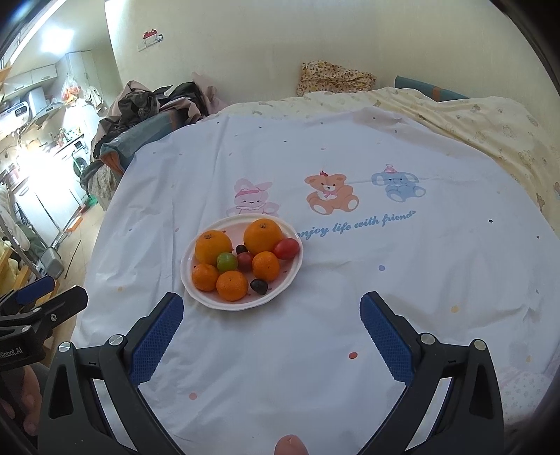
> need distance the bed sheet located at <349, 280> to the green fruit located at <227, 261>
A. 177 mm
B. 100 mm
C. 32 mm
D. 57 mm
A
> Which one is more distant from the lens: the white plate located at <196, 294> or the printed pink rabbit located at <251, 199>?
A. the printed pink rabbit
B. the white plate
A
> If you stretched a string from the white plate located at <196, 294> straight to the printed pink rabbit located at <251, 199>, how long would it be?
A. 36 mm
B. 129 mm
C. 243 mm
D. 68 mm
C
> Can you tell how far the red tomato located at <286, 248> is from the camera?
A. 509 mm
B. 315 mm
B
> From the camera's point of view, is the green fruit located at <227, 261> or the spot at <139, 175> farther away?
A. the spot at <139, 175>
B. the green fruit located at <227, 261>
A
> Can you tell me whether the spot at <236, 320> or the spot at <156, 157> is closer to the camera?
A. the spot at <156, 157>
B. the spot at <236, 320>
B
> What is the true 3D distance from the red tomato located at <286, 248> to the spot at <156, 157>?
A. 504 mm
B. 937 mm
A
